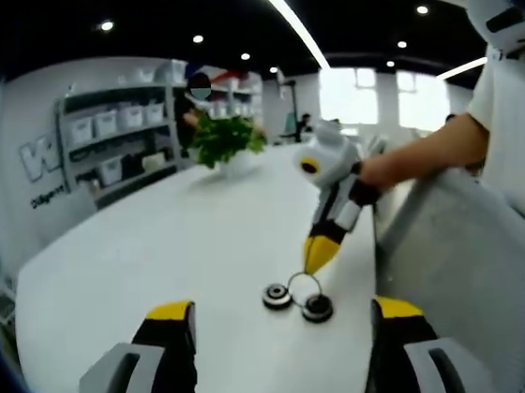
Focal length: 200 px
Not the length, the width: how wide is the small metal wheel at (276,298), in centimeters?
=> approximately 3.9 cm
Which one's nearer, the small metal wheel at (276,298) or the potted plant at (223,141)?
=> the small metal wheel
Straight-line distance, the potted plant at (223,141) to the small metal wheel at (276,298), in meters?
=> approximately 0.726 m
